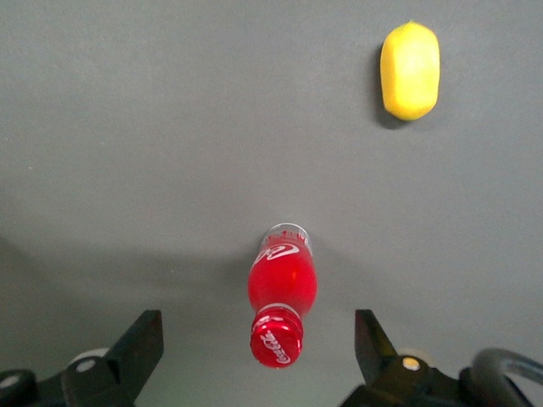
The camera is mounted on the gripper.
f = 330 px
Is there a bottle in this image? Answer yes or no.
yes
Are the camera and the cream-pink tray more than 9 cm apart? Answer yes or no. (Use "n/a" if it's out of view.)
n/a
How far away from the viewer does the spot at pixel (97,97) sit, in cm?
33.4 cm
Along the viewing direction, how far away is the spot at pixel (447,314), in cm?
35.4 cm
